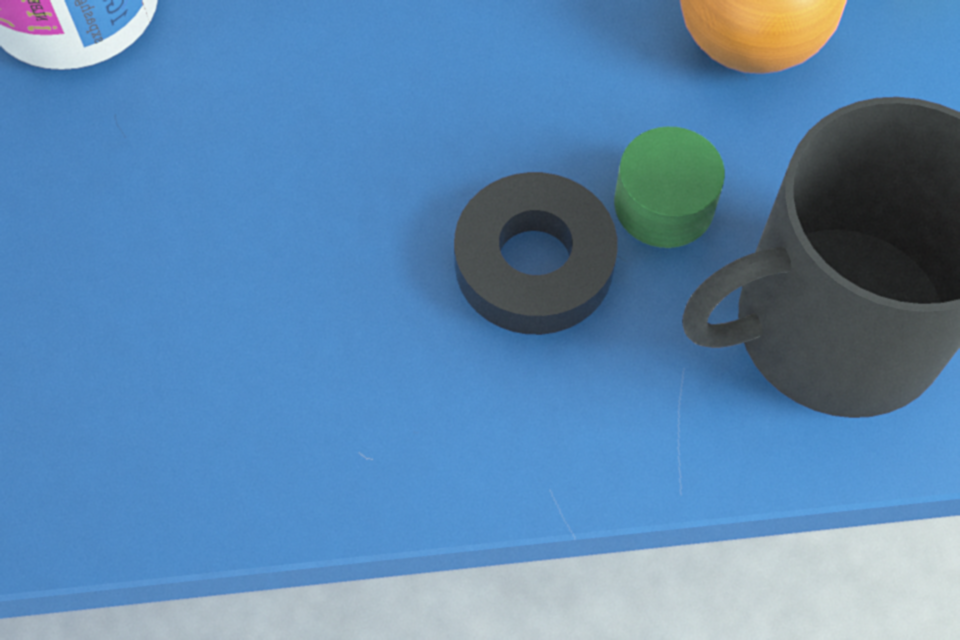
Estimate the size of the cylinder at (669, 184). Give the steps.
True size ≈ 5.3 cm
Edges: (657, 246), (681, 128)
Size in the image = √((681 - 657)² + (246 - 128)²) = 120 px
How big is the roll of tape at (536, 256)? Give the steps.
True size ≈ 7.3 cm
Edges: (536, 172), (536, 334)
Size in the image = 334 - 172 = 162 px
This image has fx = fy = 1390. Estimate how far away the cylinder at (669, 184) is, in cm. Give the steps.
Depth = focal length × true size / size in the image = 1390 × 5.3 / 120 = 61.4 cm
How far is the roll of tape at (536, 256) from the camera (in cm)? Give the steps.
Depth = focal length × true size / size in the image = 1390 × 7.3 / 162 = 62.6 cm
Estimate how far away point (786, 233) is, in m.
0.514
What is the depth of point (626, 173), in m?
0.601
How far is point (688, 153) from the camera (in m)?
0.605
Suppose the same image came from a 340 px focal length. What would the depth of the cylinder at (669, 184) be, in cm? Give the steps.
Depth = focal length × true size / size in the image = 340 × 5.3 / 120 = 15.0 cm
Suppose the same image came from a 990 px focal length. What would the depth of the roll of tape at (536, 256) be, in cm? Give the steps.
Depth = focal length × true size / size in the image = 990 × 7.3 / 162 = 44.6 cm
